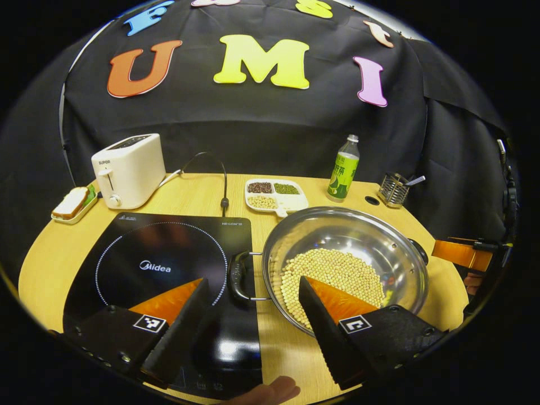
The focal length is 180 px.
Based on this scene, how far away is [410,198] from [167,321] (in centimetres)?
104.4

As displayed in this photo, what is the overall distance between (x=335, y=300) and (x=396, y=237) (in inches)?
8.40

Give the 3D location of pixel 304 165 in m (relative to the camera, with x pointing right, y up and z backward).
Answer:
(0.128, 0.157, -0.654)

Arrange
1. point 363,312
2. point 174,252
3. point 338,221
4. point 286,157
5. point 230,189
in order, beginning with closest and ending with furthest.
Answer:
point 363,312, point 174,252, point 338,221, point 230,189, point 286,157

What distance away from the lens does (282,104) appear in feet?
1.72

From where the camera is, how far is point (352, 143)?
0.37m

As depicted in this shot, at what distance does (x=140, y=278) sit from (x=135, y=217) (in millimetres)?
143

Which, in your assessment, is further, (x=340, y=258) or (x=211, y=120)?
(x=211, y=120)

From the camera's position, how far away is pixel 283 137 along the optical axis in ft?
1.92

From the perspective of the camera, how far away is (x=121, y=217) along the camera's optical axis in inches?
9.47

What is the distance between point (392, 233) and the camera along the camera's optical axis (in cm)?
24.3

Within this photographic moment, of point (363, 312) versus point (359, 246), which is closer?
point (363, 312)

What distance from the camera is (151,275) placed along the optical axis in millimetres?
168

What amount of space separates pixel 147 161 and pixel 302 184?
42.1 centimetres

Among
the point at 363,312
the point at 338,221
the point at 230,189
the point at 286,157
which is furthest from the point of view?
the point at 286,157

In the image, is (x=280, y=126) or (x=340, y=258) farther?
(x=280, y=126)

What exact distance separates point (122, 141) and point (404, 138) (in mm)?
1055

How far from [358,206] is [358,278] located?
26.3 cm

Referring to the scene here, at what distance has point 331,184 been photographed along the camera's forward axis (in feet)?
1.42

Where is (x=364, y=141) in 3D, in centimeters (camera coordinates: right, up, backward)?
(39.0, 28.3, -62.6)

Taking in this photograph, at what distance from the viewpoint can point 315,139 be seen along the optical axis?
1.971 feet

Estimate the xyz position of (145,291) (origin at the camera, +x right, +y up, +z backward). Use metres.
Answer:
(-0.141, -0.115, -0.145)

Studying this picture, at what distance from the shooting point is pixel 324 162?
65.8cm
